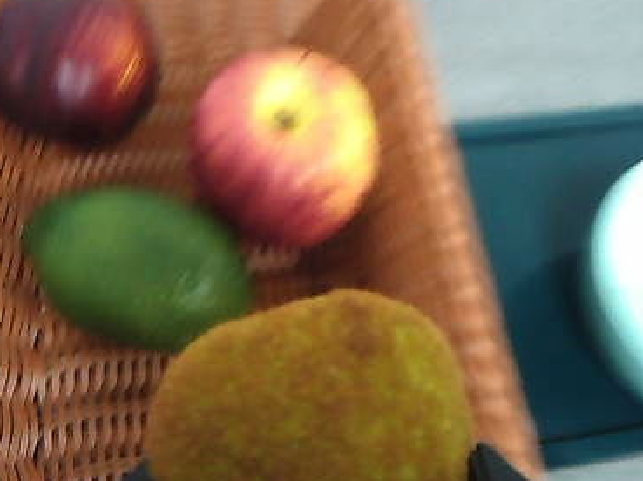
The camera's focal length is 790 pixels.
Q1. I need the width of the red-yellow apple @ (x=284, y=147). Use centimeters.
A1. 6.6

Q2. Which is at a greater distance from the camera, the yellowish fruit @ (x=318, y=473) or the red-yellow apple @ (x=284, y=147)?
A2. red-yellow apple

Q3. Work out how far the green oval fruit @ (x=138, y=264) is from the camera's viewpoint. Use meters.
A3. 0.265

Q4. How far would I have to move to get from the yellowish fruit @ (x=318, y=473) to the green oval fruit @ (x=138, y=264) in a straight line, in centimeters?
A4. 18.4

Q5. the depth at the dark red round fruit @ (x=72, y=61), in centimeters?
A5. 28.8

